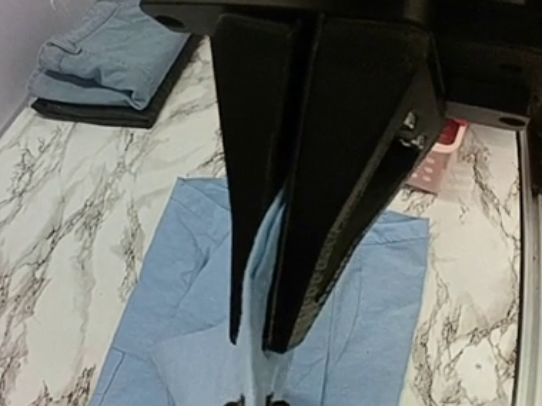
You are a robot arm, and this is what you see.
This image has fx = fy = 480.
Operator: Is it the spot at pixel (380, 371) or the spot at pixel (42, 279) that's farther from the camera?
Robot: The spot at pixel (42, 279)
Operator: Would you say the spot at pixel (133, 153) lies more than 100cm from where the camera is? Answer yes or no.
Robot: No
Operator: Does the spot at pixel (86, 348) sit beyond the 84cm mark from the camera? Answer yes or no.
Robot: No
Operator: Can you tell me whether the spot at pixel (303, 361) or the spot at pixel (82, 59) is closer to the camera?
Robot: The spot at pixel (303, 361)
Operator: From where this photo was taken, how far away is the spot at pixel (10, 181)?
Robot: 58.2cm
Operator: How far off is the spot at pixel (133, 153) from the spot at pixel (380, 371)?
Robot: 39.0cm
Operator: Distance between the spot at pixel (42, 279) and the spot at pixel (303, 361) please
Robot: 29.9cm
